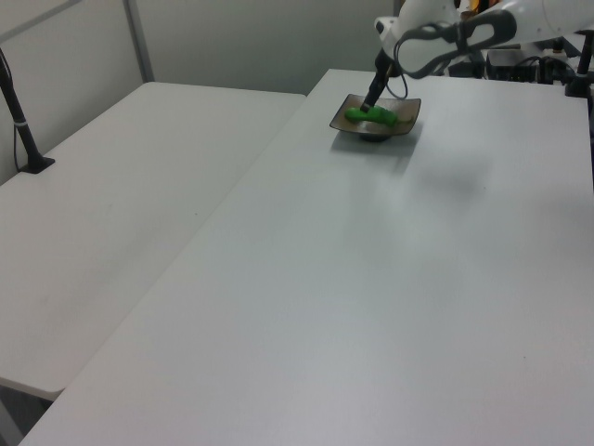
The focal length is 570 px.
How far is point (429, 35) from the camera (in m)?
1.133
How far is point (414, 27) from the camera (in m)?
1.236
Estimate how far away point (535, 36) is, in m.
1.038
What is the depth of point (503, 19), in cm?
102.9
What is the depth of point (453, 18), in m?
1.196
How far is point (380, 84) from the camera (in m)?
1.364
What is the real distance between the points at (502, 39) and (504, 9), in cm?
5.2
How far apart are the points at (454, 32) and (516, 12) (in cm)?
11.7
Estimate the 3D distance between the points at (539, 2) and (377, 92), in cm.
44.5
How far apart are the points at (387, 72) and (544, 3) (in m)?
0.421
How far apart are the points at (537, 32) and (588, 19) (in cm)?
8.6
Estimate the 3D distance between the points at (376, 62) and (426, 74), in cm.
22.0
